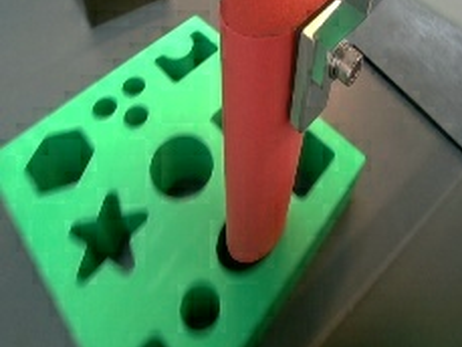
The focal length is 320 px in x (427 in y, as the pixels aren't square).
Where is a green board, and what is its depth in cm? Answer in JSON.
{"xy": [116, 196], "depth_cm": 25.3}
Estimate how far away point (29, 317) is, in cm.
24.8
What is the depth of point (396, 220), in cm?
30.5
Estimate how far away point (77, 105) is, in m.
0.293
